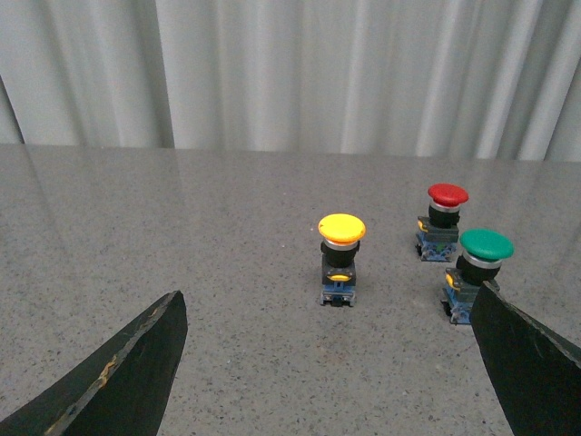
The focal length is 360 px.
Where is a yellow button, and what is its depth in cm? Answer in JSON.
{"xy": [338, 227], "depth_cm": 29.6}
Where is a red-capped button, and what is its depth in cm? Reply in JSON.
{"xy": [450, 195], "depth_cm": 34.8}
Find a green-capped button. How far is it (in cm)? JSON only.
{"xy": [485, 244], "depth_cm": 27.2}
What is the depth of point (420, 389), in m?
0.248
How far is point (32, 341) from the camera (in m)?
0.279
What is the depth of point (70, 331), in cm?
28.9
